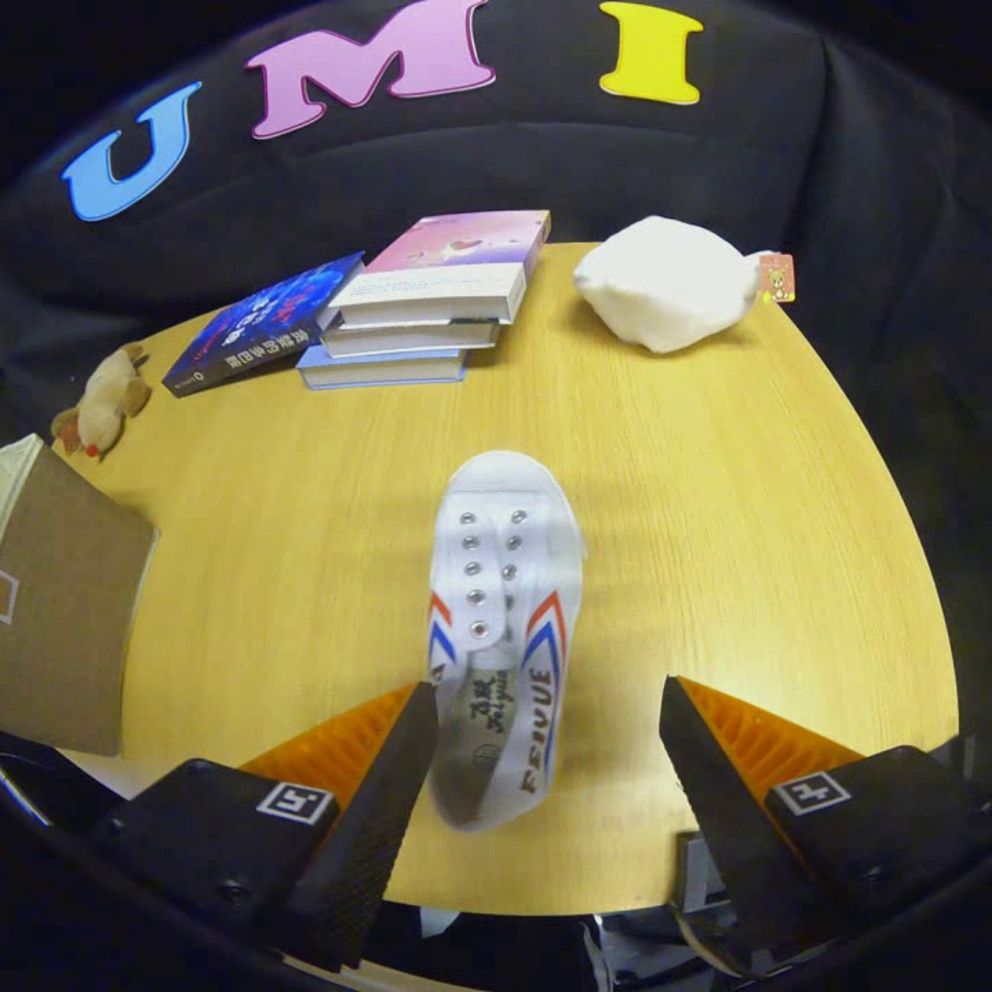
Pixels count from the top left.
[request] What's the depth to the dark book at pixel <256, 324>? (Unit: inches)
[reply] 14.9in
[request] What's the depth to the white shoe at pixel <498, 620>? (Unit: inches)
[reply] 8.5in
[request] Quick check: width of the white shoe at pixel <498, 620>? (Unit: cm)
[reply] 7.0cm
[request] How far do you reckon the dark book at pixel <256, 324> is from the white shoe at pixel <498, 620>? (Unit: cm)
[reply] 45.2cm
